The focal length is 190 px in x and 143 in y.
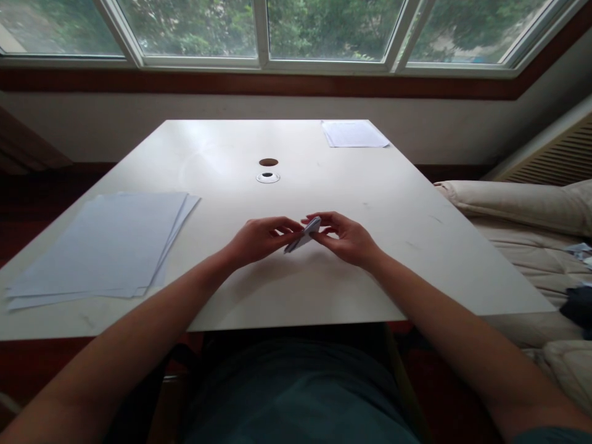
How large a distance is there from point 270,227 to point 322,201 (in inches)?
8.77

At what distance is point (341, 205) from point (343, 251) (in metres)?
0.211

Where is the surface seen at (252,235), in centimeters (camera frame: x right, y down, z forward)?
(-6.4, 2.6, 28.1)

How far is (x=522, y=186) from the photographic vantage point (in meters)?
0.905

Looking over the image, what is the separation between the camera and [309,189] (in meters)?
0.508

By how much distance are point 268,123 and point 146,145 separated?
0.495 metres

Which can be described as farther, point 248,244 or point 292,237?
point 292,237

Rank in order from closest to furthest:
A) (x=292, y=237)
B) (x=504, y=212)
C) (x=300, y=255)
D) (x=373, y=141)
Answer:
(x=292, y=237)
(x=300, y=255)
(x=373, y=141)
(x=504, y=212)

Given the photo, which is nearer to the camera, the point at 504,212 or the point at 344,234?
the point at 344,234

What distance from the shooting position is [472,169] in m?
2.036

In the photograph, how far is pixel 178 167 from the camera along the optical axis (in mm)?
567

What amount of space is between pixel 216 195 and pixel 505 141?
94.81 inches

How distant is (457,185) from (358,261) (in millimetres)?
988

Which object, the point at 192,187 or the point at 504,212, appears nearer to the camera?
the point at 192,187

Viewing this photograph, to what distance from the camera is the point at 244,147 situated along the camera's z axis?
669 mm

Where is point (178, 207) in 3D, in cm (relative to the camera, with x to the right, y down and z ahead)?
(-27.7, -4.5, 44.4)

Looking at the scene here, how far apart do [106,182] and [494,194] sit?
1.468 m

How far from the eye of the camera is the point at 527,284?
343 millimetres

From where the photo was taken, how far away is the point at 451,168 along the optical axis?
2.006 meters

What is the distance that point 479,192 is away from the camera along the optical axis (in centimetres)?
89.6

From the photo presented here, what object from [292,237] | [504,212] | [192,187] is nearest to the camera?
[292,237]

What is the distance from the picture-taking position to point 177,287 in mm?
248

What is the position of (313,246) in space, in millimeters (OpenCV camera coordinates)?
(34, 66, 388)
